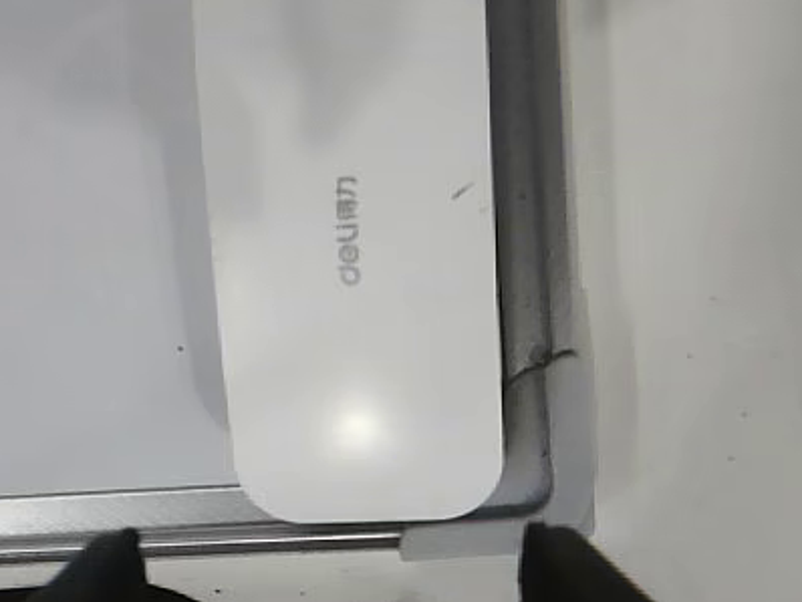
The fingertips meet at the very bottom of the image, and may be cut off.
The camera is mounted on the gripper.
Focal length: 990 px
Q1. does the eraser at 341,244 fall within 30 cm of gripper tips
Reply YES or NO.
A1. YES

